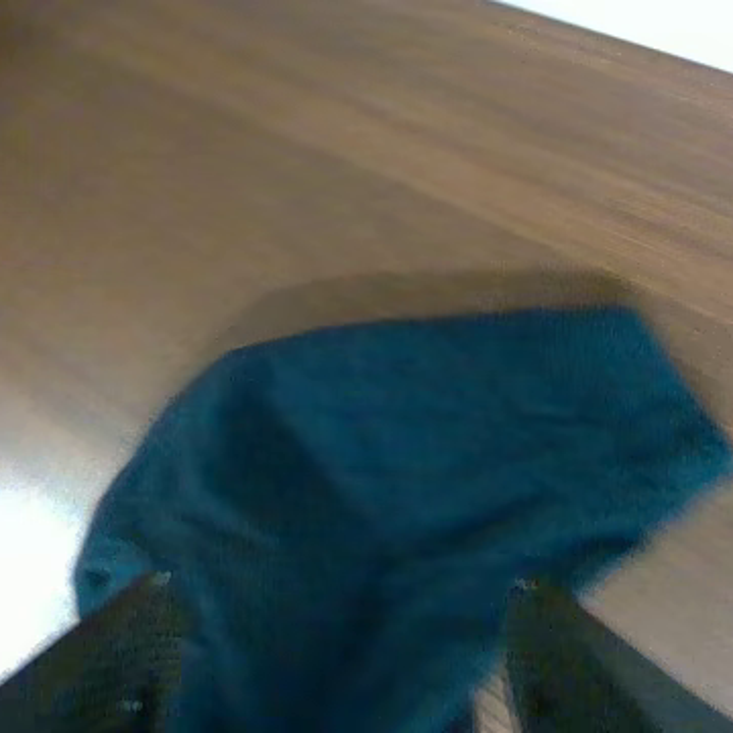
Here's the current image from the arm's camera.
With respect to the fingers, the navy garment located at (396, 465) is located on the right.
The gripper's remaining advance to be level with the navy garment is 25.2 centimeters.
